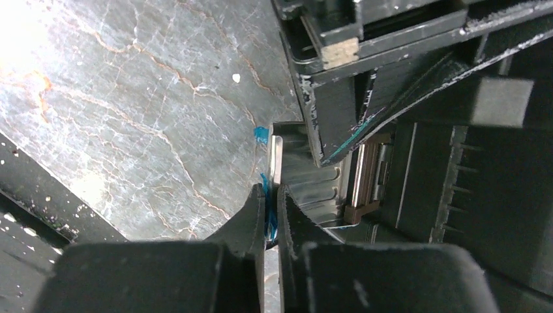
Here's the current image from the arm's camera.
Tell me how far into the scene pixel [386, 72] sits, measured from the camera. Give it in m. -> Maybe 0.099 meters.
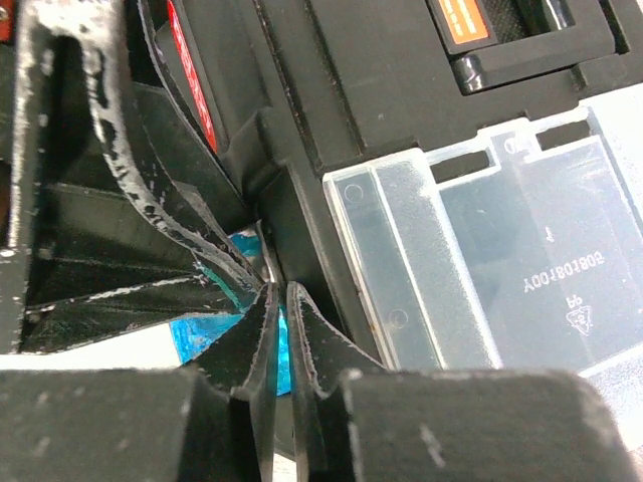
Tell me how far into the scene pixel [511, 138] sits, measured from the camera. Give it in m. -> Maybe 0.161 meters.
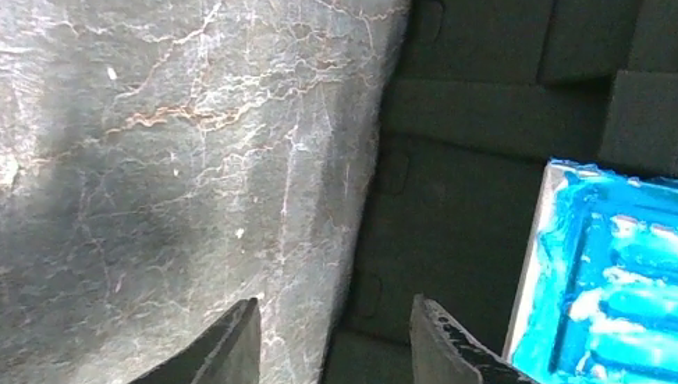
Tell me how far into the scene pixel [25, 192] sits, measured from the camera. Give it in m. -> Maybe 0.108 meters.
